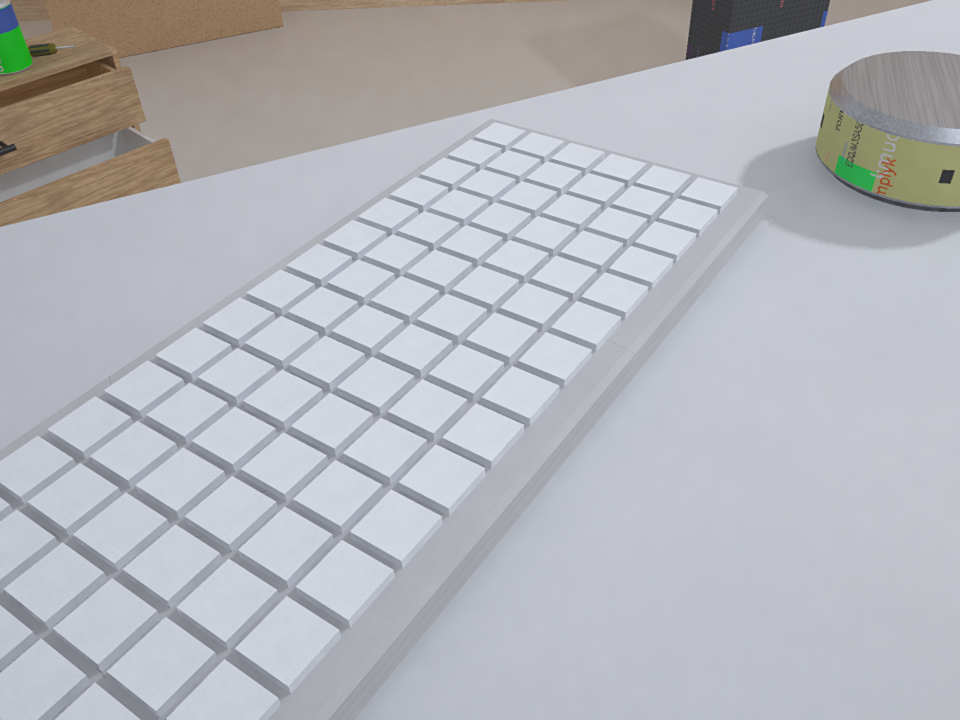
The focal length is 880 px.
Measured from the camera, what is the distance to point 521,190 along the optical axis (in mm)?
337

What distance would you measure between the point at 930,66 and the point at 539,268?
8.05 inches

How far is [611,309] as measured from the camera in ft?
0.916

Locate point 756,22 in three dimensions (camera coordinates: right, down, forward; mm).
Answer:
(620, -756, 1963)

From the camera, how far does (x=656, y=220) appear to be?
323 millimetres

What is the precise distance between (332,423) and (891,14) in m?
0.449

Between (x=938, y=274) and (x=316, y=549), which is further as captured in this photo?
(x=938, y=274)

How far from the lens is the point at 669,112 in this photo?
0.424m

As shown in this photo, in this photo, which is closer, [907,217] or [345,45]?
[907,217]

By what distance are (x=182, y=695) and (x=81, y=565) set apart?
4.5cm

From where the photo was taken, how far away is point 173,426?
243mm

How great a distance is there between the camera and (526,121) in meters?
0.421

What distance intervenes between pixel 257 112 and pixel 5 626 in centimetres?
266.0

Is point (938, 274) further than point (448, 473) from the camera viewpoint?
Yes

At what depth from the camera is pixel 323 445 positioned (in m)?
0.237

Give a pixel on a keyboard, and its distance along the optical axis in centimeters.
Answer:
(342, 436), 23.8 centimeters

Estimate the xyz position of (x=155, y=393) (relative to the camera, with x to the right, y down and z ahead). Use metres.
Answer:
(-0.094, 0.010, 0.254)

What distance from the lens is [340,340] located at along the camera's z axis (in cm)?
27.4
